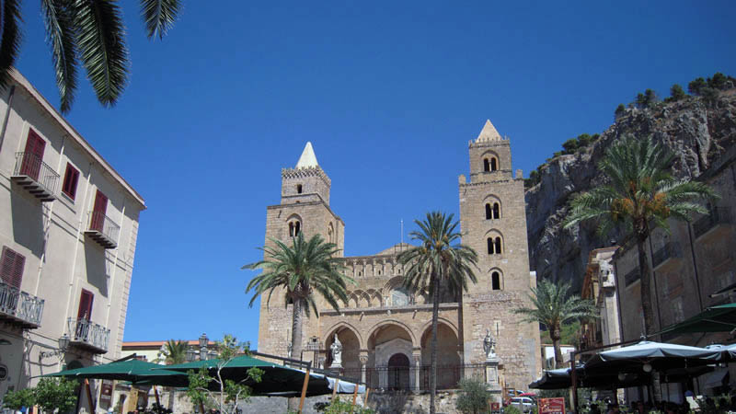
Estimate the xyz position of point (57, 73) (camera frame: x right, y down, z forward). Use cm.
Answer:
(-474, -204, 975)

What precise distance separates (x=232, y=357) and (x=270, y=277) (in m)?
17.6

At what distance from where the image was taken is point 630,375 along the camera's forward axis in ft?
49.5

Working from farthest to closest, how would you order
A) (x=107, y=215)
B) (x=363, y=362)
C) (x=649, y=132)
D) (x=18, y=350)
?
(x=649, y=132) > (x=363, y=362) > (x=107, y=215) > (x=18, y=350)

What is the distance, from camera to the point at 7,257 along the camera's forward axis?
52.0 feet

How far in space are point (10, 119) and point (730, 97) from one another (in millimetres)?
68066

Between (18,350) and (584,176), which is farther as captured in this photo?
(584,176)

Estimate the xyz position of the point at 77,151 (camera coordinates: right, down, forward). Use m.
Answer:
(-8.82, -1.69, 19.41)

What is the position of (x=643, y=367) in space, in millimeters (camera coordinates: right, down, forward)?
(5030, 2931, 11664)

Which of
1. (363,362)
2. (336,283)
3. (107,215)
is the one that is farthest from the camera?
(363,362)

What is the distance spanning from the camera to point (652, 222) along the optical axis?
2362 cm

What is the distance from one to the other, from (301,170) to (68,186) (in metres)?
31.4

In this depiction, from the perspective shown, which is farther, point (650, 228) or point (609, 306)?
point (609, 306)

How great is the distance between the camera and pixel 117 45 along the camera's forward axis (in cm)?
929

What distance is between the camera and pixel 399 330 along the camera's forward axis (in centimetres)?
4247

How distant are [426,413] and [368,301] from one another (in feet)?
59.1

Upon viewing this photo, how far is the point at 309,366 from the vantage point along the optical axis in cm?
1276

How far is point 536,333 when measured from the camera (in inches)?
1538

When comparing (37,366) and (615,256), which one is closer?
(37,366)

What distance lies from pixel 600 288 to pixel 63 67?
35.3 meters

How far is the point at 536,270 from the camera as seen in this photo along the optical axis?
77750 mm

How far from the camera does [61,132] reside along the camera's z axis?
18.5 metres

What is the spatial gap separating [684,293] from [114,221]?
67.1 ft
